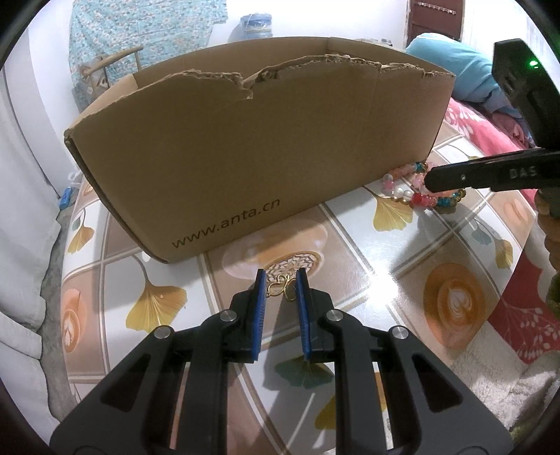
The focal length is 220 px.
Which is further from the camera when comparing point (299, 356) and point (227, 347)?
point (299, 356)

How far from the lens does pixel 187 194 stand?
0.347 ft

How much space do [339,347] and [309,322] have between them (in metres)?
0.02

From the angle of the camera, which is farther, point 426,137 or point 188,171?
point 426,137

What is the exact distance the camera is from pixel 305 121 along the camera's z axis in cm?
10.5

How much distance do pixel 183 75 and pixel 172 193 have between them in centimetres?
6.0

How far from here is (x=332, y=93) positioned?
0.10 meters

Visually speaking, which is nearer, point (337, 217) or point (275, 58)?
point (337, 217)

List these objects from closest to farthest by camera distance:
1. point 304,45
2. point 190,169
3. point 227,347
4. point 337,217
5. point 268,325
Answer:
1. point 227,347
2. point 190,169
3. point 268,325
4. point 337,217
5. point 304,45

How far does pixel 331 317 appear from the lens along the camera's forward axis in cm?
7.7

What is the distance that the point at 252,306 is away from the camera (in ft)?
0.29

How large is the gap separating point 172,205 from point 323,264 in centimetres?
10.3

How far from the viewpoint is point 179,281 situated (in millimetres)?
136

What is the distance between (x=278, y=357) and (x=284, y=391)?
0.070 ft

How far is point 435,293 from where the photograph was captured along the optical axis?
0.398 feet

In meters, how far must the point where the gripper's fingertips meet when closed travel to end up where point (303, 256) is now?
0.03

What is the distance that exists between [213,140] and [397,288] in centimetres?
14.3

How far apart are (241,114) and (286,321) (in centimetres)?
11.4

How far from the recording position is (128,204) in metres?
0.09

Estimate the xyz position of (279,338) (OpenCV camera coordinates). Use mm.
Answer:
(-2, 67, 113)

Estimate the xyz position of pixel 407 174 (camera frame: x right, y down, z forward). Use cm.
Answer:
(13.0, -5.1, 19.4)

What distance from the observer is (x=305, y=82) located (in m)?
0.09

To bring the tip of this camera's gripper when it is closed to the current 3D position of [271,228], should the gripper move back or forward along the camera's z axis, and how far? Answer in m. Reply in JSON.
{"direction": "forward", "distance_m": 0.032}

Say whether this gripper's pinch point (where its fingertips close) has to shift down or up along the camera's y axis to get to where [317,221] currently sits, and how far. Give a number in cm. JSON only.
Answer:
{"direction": "up", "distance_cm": 3.7}

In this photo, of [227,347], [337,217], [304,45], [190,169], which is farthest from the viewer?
[304,45]

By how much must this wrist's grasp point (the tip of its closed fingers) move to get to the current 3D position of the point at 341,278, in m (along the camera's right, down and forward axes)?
(0.039, 0.001, 0.005)

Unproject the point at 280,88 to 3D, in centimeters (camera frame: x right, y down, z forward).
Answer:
(-0.1, -6.1, 8.4)
